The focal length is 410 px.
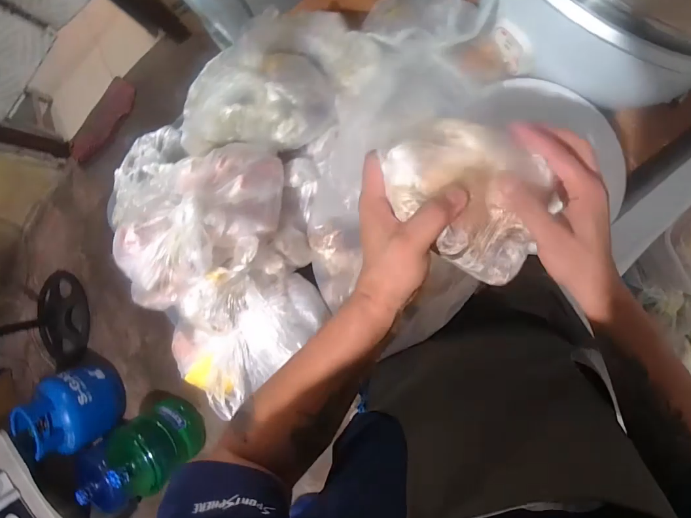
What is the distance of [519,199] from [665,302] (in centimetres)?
94.3

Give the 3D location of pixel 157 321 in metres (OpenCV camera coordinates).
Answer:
(-0.814, 0.221, 1.581)

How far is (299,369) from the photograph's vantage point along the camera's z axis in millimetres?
345

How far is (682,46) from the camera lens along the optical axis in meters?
0.322

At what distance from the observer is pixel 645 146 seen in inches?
22.39

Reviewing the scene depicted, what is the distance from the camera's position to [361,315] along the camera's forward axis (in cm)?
33.2

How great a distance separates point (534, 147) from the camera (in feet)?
0.995

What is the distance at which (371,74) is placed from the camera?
52.9 centimetres

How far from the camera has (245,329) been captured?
54.8cm

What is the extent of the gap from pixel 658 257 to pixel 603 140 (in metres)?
0.364

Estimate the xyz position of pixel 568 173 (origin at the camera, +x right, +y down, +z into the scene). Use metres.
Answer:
(0.174, -0.076, 0.287)

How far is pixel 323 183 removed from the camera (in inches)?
22.24

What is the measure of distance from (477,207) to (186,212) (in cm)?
33.2

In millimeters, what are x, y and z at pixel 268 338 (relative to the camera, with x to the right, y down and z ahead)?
(-108, 105, 546)

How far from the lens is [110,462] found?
1.185 meters
